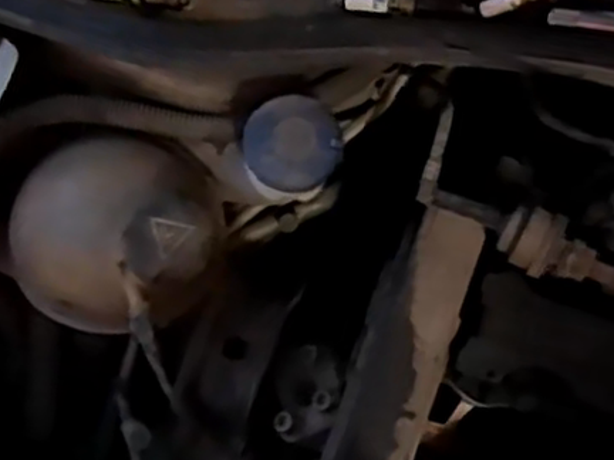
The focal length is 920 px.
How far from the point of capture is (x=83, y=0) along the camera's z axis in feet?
1.778

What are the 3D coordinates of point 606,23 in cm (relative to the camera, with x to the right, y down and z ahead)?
(15.4, -10.7, 47.0)

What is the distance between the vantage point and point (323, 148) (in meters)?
0.528

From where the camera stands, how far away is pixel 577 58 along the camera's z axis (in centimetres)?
47.6

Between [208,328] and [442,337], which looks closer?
[442,337]

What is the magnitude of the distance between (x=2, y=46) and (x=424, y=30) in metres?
0.263

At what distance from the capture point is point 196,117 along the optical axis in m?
0.604

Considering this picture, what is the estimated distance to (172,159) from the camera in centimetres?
60.7

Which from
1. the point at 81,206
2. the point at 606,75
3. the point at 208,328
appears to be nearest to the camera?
the point at 606,75

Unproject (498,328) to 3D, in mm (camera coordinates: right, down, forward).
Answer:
(113, 58, 546)

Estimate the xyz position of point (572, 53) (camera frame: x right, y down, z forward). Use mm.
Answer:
(139, -92, 477)

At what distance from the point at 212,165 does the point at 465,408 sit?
0.775 ft

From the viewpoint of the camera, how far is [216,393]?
0.666 m

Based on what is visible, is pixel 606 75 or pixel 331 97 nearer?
pixel 606 75

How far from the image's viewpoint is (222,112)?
600mm

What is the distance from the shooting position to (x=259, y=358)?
2.181 feet

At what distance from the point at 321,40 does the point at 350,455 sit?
9.48 inches

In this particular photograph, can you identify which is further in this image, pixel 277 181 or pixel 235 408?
pixel 235 408

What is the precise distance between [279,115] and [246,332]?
201 millimetres

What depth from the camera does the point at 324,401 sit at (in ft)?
2.152

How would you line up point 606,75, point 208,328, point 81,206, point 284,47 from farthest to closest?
point 208,328 > point 81,206 > point 284,47 > point 606,75

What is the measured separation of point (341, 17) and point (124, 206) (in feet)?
0.604

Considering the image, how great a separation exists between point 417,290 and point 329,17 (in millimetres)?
168
